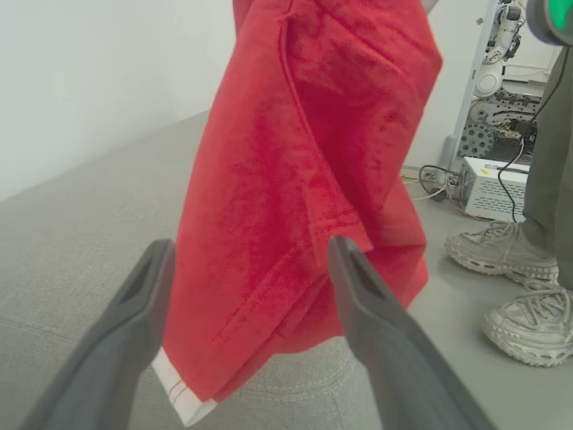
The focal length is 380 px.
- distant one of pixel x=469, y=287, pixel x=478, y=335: pixel x=469, y=287
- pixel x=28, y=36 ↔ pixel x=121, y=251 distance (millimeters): 500
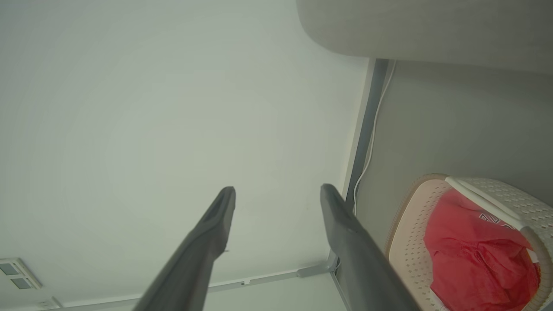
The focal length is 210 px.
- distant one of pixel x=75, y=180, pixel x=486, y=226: pixel x=75, y=180
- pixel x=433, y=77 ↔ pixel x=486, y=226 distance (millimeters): 372
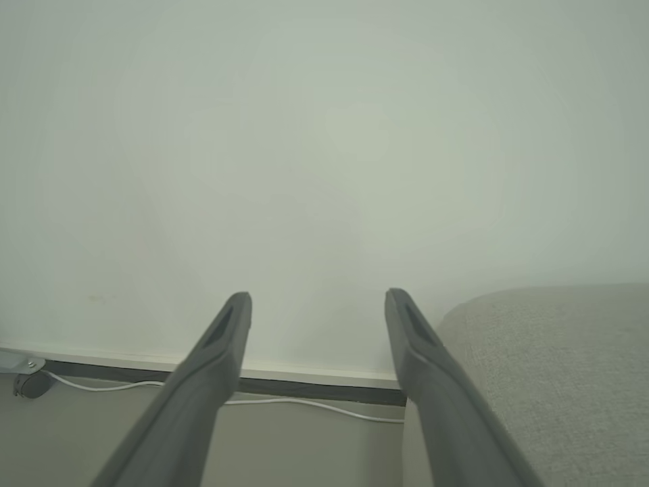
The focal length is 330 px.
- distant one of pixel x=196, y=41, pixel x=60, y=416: pixel x=60, y=416
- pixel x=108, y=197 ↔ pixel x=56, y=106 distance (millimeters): 139
